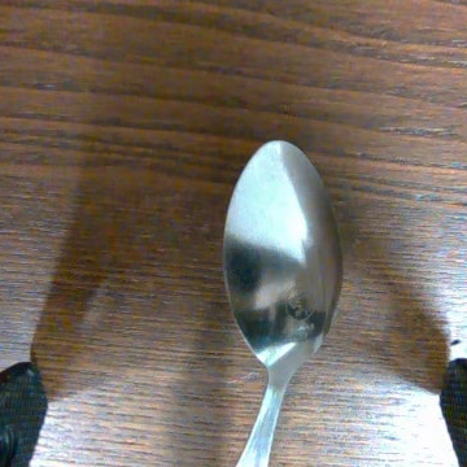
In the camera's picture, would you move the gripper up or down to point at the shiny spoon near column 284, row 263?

Up.

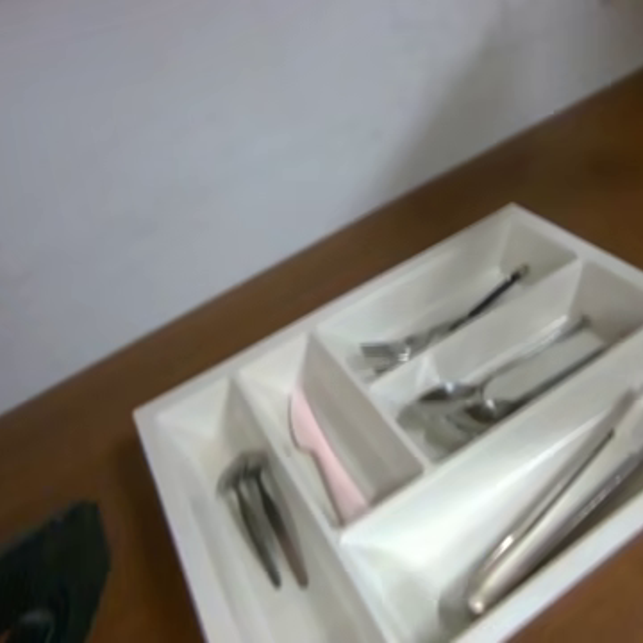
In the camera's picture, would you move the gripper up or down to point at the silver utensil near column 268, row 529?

Down.

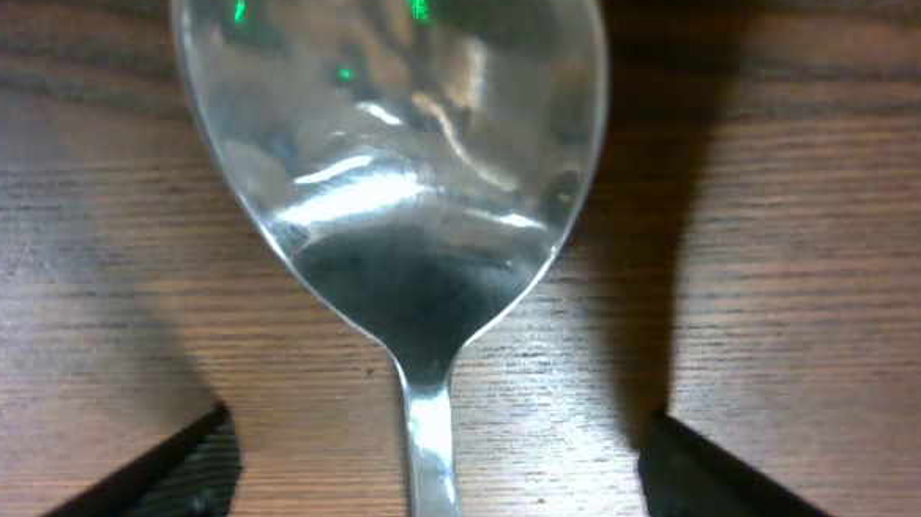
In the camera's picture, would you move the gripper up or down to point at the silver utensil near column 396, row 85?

Up.

